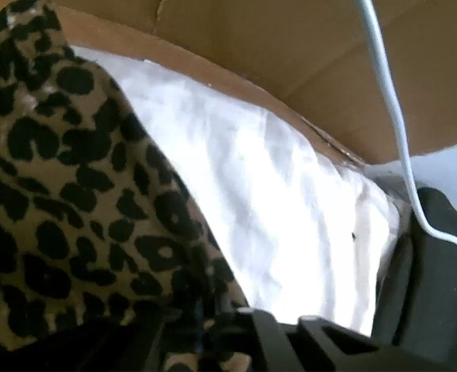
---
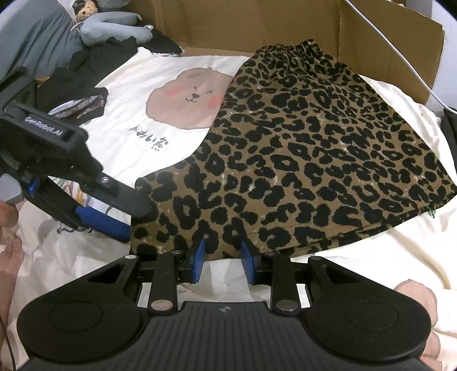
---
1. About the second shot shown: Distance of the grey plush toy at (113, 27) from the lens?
The grey plush toy at (113, 27) sits about 44.0 cm away.
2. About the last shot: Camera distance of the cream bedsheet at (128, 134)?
Around 32.0 cm.
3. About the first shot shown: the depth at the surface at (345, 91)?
The depth is 23.4 cm.
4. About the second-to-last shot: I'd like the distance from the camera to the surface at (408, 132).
Roughly 25.2 cm from the viewpoint.
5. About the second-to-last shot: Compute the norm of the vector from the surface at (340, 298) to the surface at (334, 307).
~1.0 cm
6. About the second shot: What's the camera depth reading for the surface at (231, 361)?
It's about 3.7 cm away.
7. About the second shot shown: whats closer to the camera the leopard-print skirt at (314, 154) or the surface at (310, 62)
It's the leopard-print skirt at (314, 154).
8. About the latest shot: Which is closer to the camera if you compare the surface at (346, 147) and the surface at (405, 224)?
The surface at (405, 224) is in front.
